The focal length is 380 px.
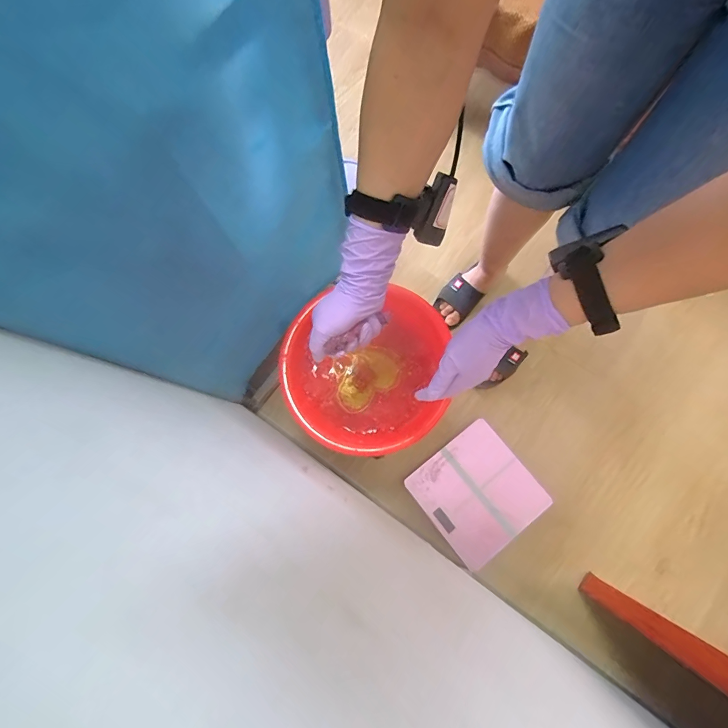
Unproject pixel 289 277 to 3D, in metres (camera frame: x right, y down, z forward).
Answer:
(-0.141, -0.165, 0.713)

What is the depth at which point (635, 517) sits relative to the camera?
35.67 inches

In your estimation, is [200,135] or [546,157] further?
[546,157]

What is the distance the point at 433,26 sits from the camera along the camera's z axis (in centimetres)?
26.5

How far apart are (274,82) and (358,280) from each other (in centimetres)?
22.5

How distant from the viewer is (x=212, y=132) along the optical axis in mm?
376

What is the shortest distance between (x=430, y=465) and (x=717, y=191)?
771 millimetres

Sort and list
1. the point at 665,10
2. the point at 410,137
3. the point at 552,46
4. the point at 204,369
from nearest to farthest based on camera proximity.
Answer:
the point at 410,137 < the point at 665,10 < the point at 552,46 < the point at 204,369

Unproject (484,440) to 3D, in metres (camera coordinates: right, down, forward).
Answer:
(0.302, 0.191, 0.938)

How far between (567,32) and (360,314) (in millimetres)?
378

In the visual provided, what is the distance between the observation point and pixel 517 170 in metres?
0.57

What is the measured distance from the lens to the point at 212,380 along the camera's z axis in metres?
0.70

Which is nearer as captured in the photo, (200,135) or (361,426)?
(200,135)

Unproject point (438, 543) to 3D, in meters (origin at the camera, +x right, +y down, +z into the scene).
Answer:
(0.176, 0.426, 0.893)

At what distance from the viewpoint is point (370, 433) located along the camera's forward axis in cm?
68.4

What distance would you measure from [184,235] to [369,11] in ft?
4.48

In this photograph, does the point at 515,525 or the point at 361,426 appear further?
the point at 515,525

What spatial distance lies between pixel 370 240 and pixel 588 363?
0.83 metres

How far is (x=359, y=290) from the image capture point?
404 millimetres

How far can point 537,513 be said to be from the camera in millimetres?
898

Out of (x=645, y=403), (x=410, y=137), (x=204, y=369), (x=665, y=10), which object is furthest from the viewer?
(x=645, y=403)

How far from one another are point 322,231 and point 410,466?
1.995 ft

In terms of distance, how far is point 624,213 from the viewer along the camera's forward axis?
0.49m
